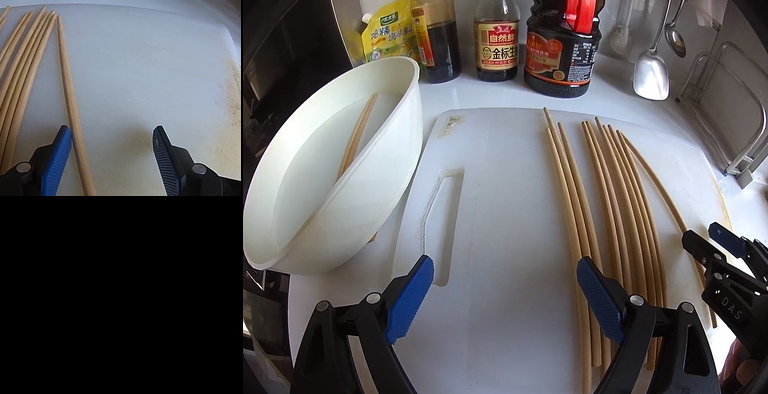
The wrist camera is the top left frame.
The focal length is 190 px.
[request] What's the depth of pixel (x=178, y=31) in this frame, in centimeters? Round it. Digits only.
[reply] 18
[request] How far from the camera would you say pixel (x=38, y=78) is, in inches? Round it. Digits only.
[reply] 6
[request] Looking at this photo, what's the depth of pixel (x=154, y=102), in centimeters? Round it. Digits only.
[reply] 14
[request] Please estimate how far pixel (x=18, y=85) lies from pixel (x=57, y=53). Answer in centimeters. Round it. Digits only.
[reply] 5
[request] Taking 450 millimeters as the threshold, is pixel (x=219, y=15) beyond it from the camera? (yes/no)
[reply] no
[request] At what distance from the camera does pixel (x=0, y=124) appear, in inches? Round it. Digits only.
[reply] 5
